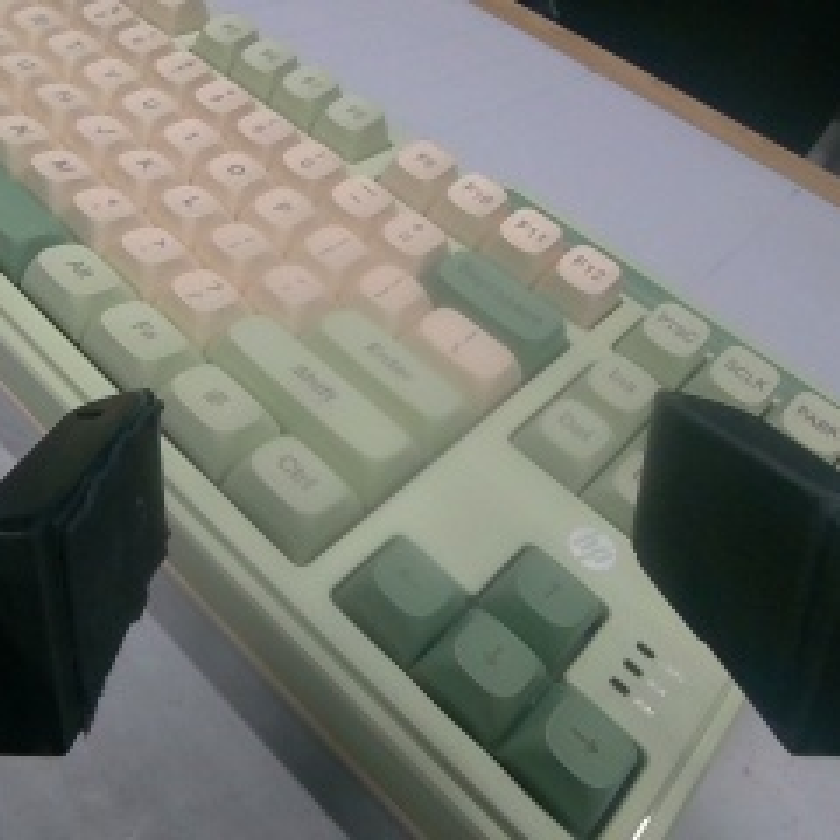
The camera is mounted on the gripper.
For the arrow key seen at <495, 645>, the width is 0.017 m.
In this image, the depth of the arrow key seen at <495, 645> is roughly 0.129 m.
